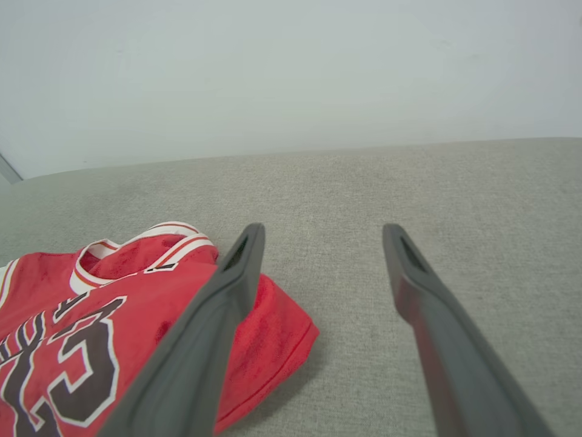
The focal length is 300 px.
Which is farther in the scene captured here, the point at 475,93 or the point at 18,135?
the point at 18,135

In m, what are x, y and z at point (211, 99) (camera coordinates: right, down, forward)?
(-0.158, -0.239, 0.604)

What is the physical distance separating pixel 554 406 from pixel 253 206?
293 mm

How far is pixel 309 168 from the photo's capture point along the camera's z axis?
387mm

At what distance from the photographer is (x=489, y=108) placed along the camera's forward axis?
48.7 centimetres

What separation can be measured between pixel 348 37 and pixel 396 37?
0.08 metres

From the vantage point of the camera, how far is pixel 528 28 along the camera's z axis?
40.2cm

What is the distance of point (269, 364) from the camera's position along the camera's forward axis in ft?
0.55

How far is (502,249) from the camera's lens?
22.3 cm

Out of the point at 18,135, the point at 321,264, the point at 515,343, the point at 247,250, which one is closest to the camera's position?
the point at 247,250

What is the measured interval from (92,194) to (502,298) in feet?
1.71

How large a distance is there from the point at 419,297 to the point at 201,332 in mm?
54

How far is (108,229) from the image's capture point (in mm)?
360

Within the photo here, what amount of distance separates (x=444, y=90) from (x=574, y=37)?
0.657 ft

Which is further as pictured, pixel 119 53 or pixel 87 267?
pixel 119 53

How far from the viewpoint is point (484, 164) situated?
0.32 metres

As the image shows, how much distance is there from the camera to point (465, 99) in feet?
1.60

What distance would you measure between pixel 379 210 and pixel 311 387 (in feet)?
0.56

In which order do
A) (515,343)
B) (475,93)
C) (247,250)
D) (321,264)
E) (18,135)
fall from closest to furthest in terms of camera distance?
1. (247,250)
2. (515,343)
3. (321,264)
4. (475,93)
5. (18,135)

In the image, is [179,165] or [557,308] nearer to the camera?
[557,308]

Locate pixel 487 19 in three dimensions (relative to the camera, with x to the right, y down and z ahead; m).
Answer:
(0.299, -0.305, 0.411)

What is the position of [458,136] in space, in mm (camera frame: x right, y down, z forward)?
(317, -156, 531)

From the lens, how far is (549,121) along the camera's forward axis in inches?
18.64
